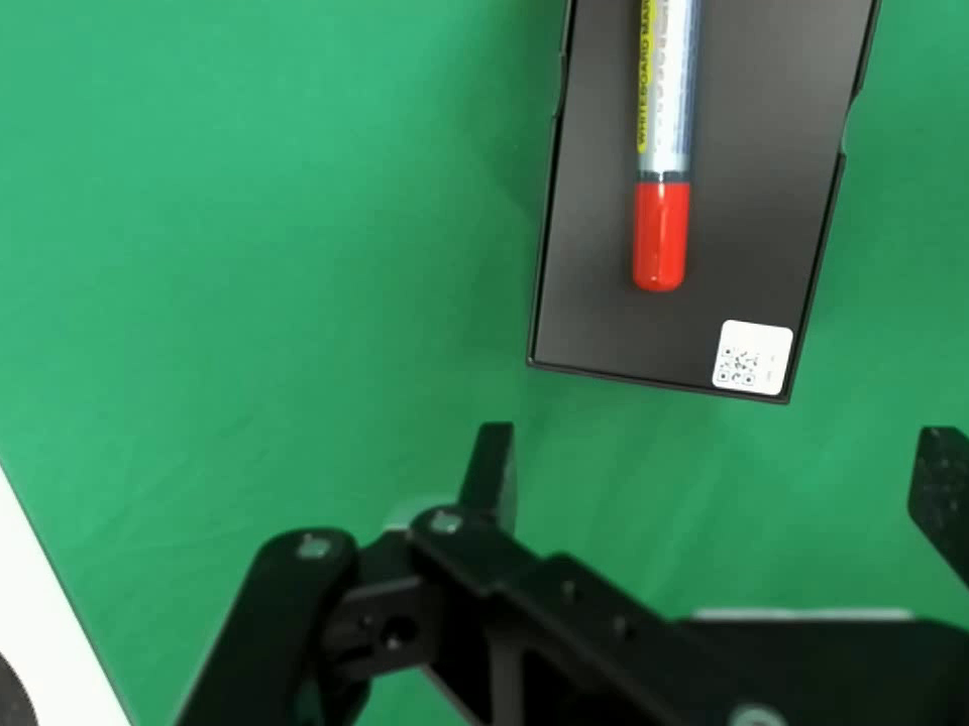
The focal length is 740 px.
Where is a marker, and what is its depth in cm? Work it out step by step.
Location: (654, 230)
Edge pixels: (636, 143), (690, 146)
Size in pixels = √((690 − 636)² + (146 − 143)²) = 54 px
Physical size ≈ 1.7 cm
Depth = focal length × physical size ÷ size in pixels = 740 × 1.7 ÷ 54 = 23.3 cm
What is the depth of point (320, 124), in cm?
33.7
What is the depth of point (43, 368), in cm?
38.4
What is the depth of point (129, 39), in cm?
33.4
